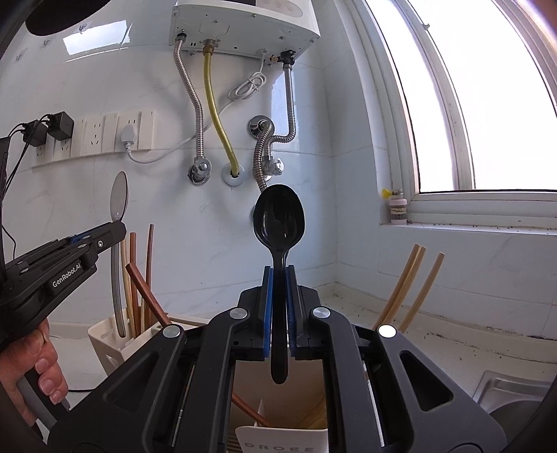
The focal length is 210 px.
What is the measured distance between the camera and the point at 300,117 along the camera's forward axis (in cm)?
52.5

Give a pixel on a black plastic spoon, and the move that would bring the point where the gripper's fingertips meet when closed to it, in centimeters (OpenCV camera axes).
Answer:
(279, 219), offset (0.0, -3.7, 0.4)

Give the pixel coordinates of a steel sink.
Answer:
[515,393]

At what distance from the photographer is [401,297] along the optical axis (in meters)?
0.123

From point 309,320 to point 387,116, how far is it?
1.837ft

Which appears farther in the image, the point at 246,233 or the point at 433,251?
the point at 246,233

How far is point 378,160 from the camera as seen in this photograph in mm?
455

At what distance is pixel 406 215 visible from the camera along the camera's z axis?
0.432 meters

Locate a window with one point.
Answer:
[487,104]

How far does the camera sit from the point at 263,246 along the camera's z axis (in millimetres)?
494

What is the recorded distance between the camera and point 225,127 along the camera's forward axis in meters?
0.437

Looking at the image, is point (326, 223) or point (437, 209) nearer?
point (437, 209)

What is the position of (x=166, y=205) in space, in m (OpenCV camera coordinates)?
(-0.224, -0.030, 0.392)

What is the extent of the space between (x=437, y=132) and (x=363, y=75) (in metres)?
0.243

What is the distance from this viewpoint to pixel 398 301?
123 millimetres

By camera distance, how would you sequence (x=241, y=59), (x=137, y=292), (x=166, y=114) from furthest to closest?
(x=241, y=59), (x=166, y=114), (x=137, y=292)

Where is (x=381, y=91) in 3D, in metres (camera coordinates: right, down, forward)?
(0.282, -0.348, 0.453)

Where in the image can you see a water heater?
[243,24]

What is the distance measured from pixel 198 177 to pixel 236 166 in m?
0.083

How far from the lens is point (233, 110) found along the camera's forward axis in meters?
0.442

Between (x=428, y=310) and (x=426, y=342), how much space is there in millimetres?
75
